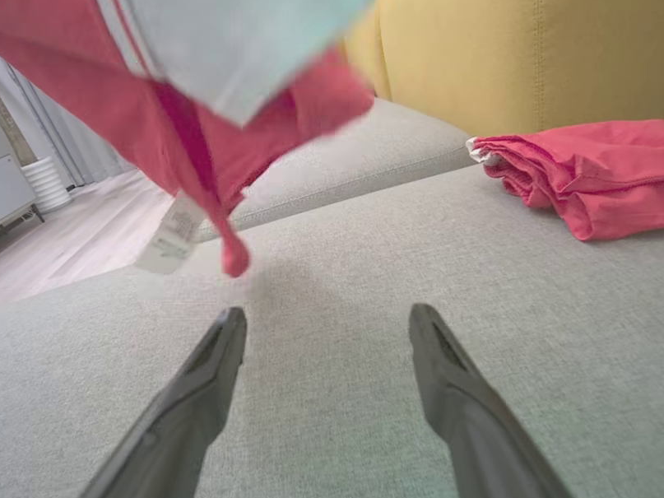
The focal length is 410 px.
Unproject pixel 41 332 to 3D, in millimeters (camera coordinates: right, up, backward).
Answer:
(-271, -77, -361)

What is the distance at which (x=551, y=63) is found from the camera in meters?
0.57

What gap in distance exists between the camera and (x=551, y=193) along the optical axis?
0.980ft

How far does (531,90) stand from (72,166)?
4.12 meters

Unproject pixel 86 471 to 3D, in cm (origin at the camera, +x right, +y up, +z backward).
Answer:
(-13.3, -12.0, -20.4)

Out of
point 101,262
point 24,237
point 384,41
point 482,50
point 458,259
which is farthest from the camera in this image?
point 24,237

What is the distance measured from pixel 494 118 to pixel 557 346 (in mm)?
583

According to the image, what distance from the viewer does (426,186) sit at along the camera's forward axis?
444mm

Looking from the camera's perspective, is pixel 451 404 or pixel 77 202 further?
pixel 77 202

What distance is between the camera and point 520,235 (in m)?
0.30

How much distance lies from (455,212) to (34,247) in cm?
263.2

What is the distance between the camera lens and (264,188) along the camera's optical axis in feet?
2.29

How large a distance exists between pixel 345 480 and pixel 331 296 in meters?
0.13

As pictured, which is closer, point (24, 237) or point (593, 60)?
point (593, 60)

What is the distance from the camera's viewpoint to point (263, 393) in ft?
0.72

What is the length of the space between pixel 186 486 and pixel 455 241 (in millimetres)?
275

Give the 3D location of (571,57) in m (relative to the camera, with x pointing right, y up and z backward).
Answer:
(0.318, 0.255, -0.562)

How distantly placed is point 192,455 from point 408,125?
800 millimetres

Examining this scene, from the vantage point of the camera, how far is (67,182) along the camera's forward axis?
12.203 feet

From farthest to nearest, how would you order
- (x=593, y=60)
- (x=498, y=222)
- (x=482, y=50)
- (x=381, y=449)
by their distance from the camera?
(x=482, y=50) > (x=593, y=60) > (x=498, y=222) > (x=381, y=449)

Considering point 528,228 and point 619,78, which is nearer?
point 528,228

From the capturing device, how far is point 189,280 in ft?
1.20

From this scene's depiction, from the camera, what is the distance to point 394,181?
68.1 centimetres
